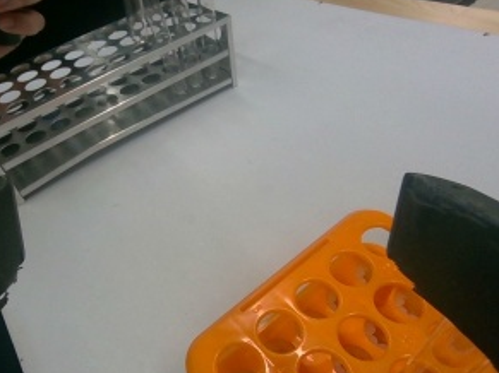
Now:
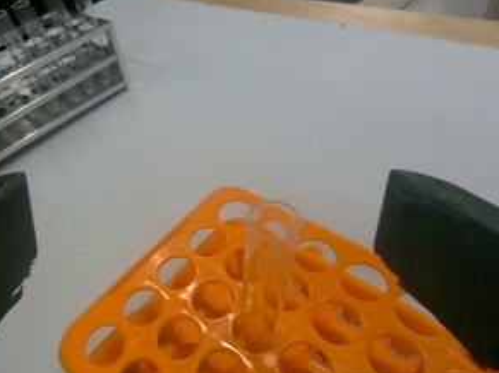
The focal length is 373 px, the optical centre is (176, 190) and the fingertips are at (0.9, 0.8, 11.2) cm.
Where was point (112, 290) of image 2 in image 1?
[243, 306]
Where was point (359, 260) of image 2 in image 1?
out of view
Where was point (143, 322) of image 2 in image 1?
[279, 349]
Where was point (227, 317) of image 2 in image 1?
[379, 361]
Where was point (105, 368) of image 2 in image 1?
out of view
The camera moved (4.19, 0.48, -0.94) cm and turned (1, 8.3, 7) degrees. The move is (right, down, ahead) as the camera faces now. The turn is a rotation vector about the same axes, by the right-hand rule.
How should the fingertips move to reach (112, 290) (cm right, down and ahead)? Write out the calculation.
Match in image 1: (243, 306)
Lens distortion: small
Without the rotation = (243, 306) rotated by (-1, -8.3, -7) degrees = (202, 305)
Shift in x = 202 - 112 = 90 px
Pixels from centre = 202 - 176 = 26 px
Depth = (focal length × move right - pixels from centre × move ahead) / shift = (373 × 4.19 - 26 × (-0.94)) / 90 = (1562.87 - (-24.44)) / 90 = 1587.31 / 90 = 17.6 cm
Right of the camera = (x - centre x) × depth / focal length = (112 - 176) × 17.6 / 373 = -3.0 cm
Down from the camera = (y - centre y) × depth / focal length = (290 - 190) × 17.6 / 373 = 4.7 cm
Offset = (right, down, depth) - fingertips = (-3.0, 4.7, 17.6) - (0.9, 0.8, 11.2) = (-3.9, 3.9, 6.4) cm
Would the fingertips close on that exact spot? no
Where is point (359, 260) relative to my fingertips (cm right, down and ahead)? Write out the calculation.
Match in image 1: out of view, so can't triangulate
Depth ≈ 16.1 cm
Right of the camera = (x - centre x) × depth / focal length = (359 - 176) × 16.1 / 373 = 7.9 cm
Down from the camera = (y - centre y) × depth / focal length = (260 - 190) × 16.1 / 373 = 3.0 cm
Offset = (right, down, depth) - fingertips = (7.9, 3.0, 16.1) - (0.9, 0.8, 11.2) = (7.0, 2.2, 4.9) cm
Would the fingertips close on that exact spot? no
